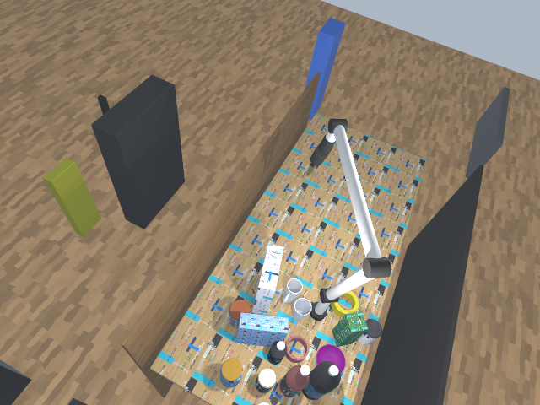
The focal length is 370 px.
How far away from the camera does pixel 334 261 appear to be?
172.1 cm

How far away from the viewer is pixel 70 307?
2.27 m

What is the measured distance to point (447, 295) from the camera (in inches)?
65.66

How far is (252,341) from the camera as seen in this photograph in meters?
1.42

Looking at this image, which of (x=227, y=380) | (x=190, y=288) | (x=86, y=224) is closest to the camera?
(x=227, y=380)

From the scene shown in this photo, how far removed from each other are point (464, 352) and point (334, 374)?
1727 mm

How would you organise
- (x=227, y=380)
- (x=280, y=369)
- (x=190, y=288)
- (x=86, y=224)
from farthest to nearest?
(x=86, y=224)
(x=190, y=288)
(x=280, y=369)
(x=227, y=380)

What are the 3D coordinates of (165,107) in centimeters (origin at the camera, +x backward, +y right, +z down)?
(-219.4, -62.1, -56.6)

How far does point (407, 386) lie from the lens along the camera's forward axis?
1637 millimetres

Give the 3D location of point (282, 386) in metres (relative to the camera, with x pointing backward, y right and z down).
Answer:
(-1.334, 0.044, 0.668)

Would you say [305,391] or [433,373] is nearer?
[305,391]

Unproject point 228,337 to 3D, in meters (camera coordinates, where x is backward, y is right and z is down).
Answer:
(-1.467, -0.166, 0.536)

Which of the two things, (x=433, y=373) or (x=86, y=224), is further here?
(x=86, y=224)

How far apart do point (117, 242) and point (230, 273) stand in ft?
4.23

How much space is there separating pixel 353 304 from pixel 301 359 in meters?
0.34

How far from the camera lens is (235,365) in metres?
1.29

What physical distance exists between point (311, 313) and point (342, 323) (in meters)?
0.16

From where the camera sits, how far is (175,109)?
7.549 feet

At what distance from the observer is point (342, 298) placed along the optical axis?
5.322 ft

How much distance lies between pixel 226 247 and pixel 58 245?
1.39 meters

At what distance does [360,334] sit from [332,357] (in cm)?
16.8

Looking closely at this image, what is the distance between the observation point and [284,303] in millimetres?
1521
